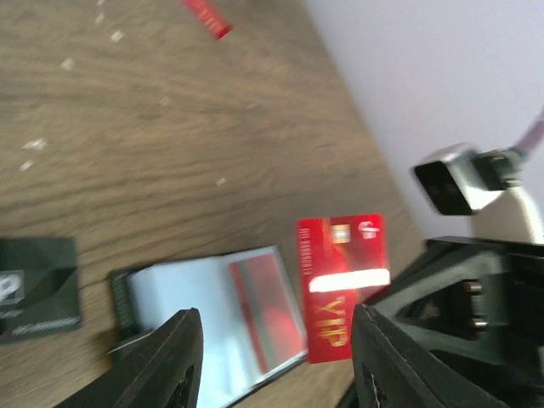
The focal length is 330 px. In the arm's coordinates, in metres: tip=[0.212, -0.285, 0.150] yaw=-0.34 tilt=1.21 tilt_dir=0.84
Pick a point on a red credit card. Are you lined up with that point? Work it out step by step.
Red credit card: at (342, 250)
Spot straight below the gripper: (93, 378)
Error right in the picture ≈ 0.084 m
Error up in the picture ≈ 0.067 m
Picture right, in the arm's axes = (cos(yaw), sin(yaw)) = (cos(-0.34), sin(-0.34)) = (0.943, -0.333)
Picture up, in the arm's axes = (-sin(yaw), cos(yaw)) = (0.333, 0.943)
Move = error right × picture right + error up × picture up = 0.084 × (0.943, -0.333) + 0.067 × (0.333, 0.943) = (0.102, 0.035) m
Goal = tip + move = (0.212, -0.285) + (0.102, 0.035) = (0.314, -0.250) m
Distance to move = √(0.102² + 0.035²) = 0.108 m
Lined up (within 0.02 m)? 0.108 ≥ 0.02, so no
